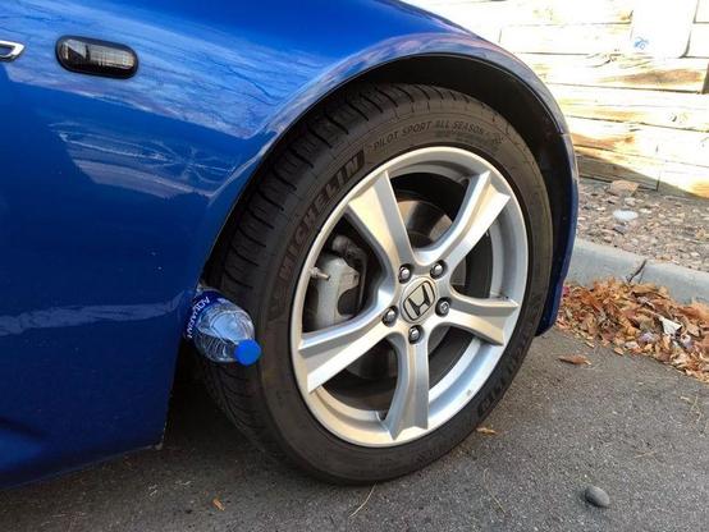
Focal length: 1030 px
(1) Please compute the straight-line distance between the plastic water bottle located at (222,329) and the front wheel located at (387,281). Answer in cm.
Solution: 30.7 centimetres.
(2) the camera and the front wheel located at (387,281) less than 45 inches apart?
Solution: No.
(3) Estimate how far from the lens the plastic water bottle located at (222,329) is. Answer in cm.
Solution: 138.8 centimetres.
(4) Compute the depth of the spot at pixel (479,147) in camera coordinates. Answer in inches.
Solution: 63.5 inches.
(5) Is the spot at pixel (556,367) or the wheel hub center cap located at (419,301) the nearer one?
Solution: The wheel hub center cap located at (419,301).
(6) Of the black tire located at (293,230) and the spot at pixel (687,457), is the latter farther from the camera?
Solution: Yes.
